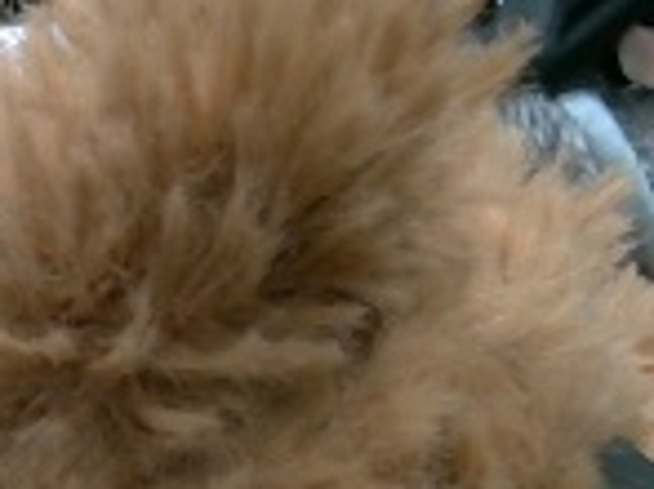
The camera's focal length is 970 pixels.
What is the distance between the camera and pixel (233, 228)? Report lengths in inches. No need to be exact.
3
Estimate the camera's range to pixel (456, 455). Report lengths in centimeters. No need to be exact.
8
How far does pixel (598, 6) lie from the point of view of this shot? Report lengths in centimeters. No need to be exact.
20
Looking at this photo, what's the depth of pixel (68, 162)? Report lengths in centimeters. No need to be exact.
7
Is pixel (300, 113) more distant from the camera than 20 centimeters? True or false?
false
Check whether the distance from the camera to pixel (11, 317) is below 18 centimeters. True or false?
true
